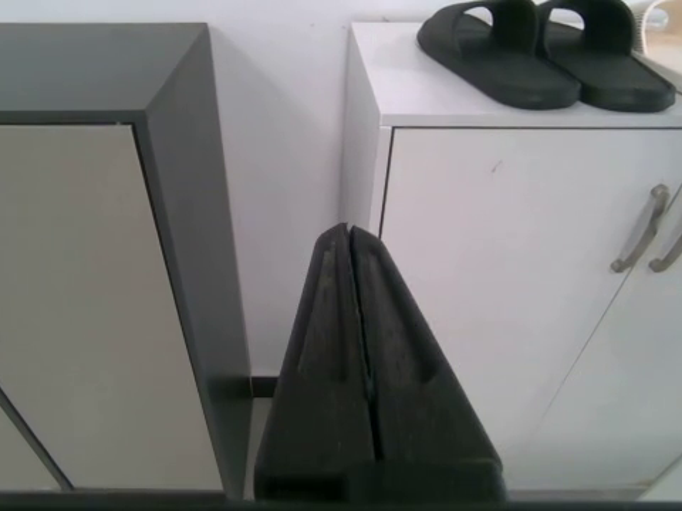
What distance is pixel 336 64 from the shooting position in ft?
2.11

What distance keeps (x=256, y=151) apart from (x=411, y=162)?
1.081 ft

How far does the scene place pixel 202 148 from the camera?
0.58 metres

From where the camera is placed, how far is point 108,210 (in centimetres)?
46.8

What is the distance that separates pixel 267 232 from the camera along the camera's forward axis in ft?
2.63

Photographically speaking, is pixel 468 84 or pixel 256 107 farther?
pixel 256 107

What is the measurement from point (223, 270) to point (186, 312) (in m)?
0.18

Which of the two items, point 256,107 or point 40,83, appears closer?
point 40,83

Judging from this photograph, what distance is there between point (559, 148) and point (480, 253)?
0.13 m

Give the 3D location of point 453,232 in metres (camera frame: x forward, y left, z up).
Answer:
(0.510, -0.121, 0.025)

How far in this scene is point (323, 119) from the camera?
0.69m

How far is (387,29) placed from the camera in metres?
0.58

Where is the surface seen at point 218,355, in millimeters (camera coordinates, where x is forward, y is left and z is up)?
(679, 183, -149)

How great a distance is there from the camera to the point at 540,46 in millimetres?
501

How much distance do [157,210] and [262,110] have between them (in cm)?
28.1

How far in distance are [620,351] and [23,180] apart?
75.2 centimetres

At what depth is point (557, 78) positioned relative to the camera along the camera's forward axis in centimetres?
45.2

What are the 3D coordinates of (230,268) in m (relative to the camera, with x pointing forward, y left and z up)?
(0.769, 0.185, -0.023)

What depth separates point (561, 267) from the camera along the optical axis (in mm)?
551

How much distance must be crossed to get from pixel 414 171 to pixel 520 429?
0.51m

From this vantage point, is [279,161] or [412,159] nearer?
[412,159]
